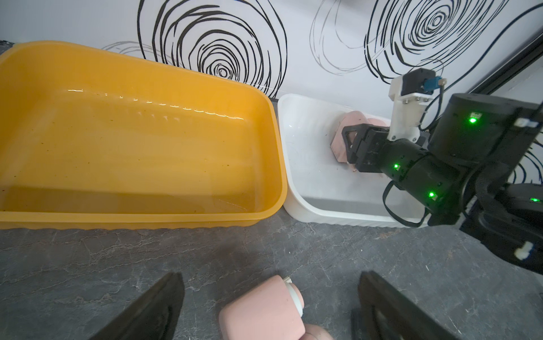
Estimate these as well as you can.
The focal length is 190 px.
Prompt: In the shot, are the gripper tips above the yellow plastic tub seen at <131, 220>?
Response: No

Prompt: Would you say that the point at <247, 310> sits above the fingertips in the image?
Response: No

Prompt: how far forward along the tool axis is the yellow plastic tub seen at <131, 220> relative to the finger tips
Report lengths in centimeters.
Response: Approximately 8.1 centimeters

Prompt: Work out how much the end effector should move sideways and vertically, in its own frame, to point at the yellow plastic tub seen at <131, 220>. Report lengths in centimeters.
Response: Left: 13.3 centimeters, down: 3.3 centimeters

